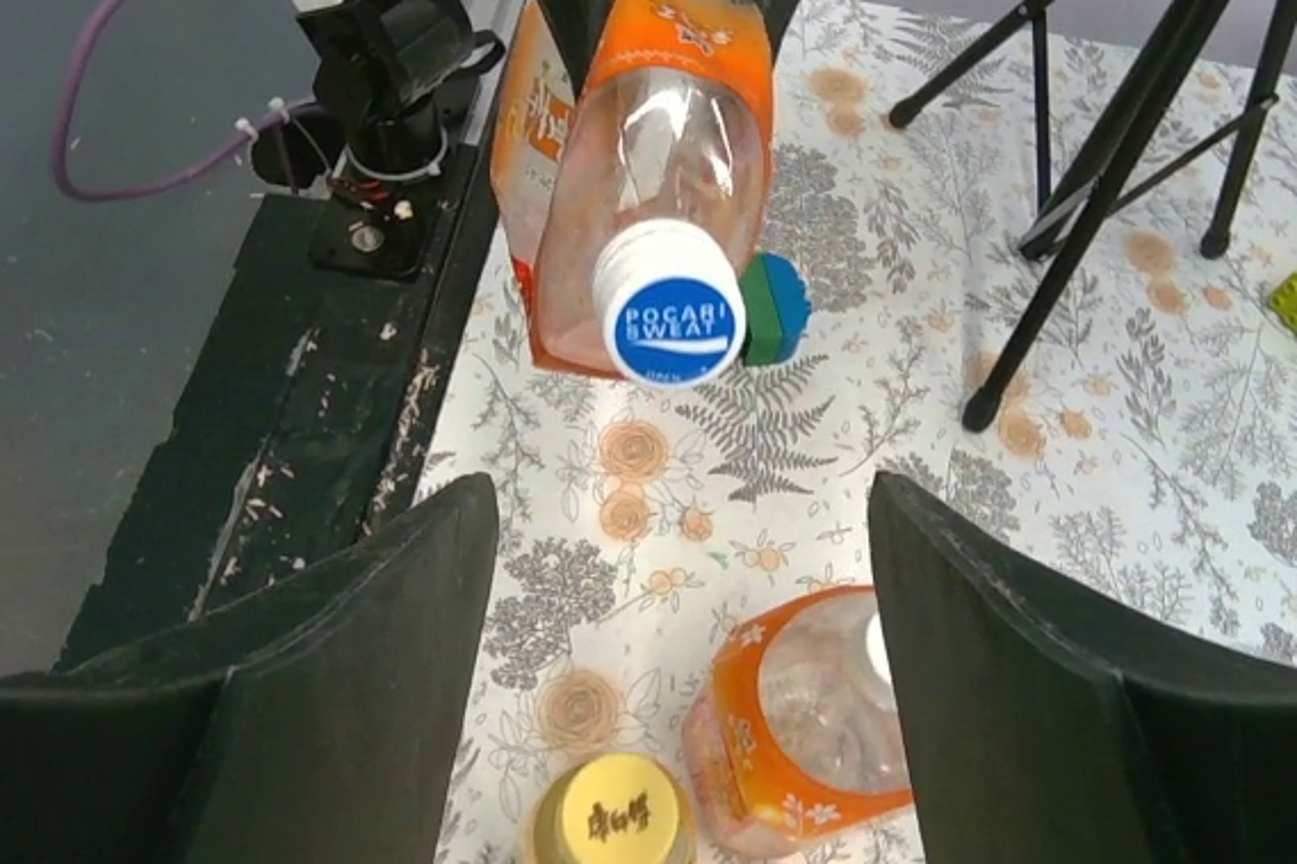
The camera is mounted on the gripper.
Between the white cap near (669,295) and the yellow bottle near (612,826), which is further from where the shot was taken? yellow bottle
How much is the width of the white cap near (669,295) (cm)? 2.8
I'm wondering how far the white cap near (669,295) is from the yellow bottle near (612,826). (in cm) 13.3
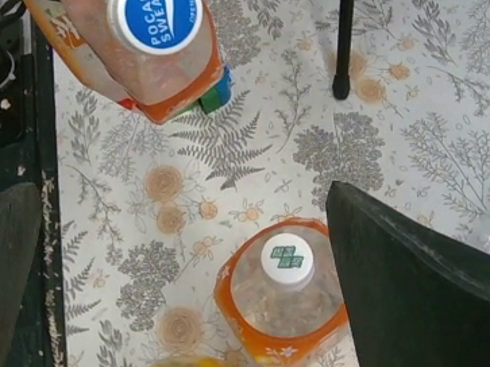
Between the orange bottle near (131,33) and the white cap near (288,255), which is further from where the shot was taken? white cap
I'm wondering how far the white cap near (288,255) is from the orange bottle near (131,33). (in cm) 17.5
